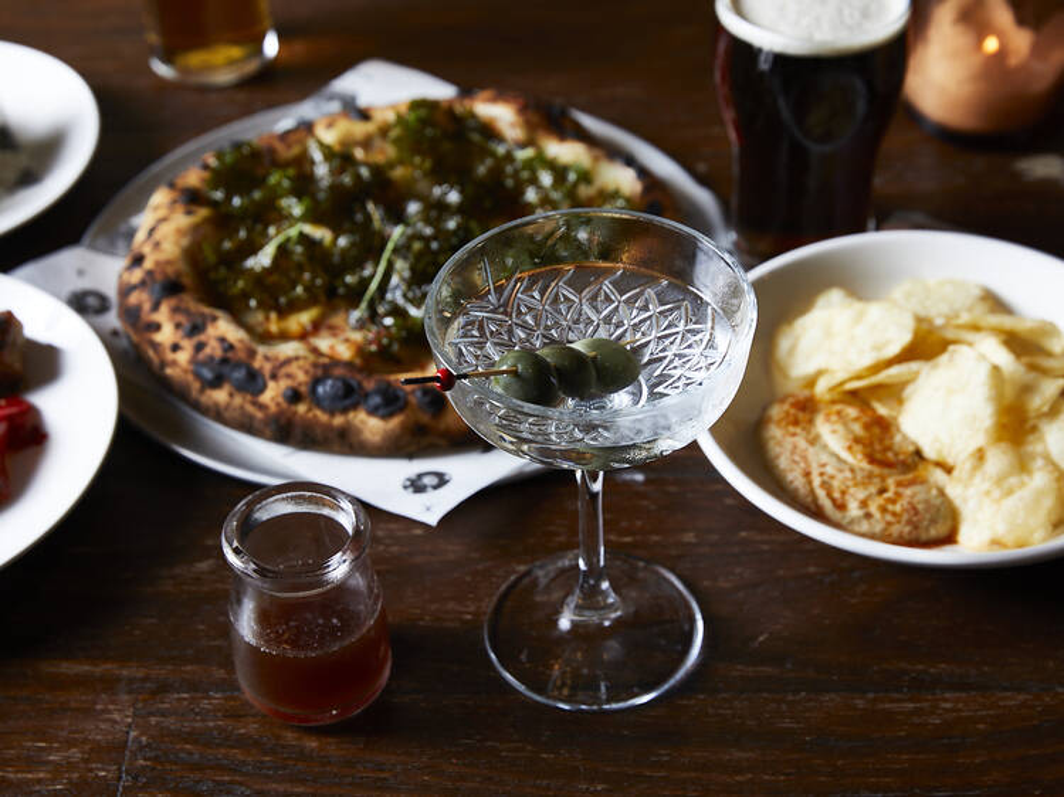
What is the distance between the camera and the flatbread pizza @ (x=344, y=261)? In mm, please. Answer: 894 mm
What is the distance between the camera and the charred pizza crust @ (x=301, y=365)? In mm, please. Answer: 828 mm
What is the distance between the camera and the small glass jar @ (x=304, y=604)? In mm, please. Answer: 705 mm
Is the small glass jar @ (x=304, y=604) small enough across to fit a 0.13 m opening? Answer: Yes
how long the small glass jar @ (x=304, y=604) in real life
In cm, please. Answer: 8.4 cm
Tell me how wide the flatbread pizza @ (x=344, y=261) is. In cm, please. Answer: 21.7 cm
